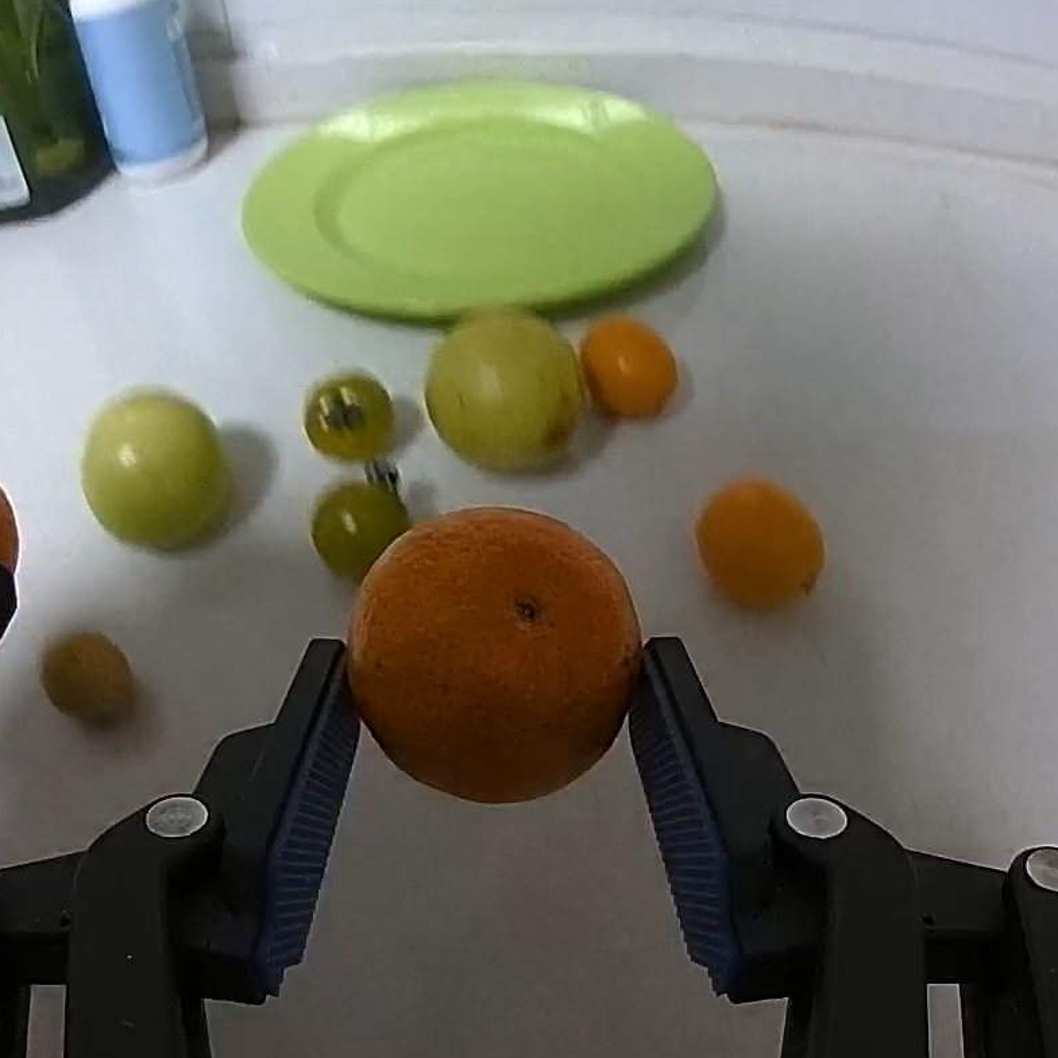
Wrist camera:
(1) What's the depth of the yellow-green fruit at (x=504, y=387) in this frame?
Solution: 24.3 centimeters
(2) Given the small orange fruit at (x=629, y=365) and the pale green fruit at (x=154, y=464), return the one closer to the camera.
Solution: the pale green fruit
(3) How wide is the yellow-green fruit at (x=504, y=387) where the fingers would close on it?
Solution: 5.0 centimeters
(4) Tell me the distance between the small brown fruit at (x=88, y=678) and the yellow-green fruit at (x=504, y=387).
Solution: 14.4 centimeters
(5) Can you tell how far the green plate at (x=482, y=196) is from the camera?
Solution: 39.4 centimeters
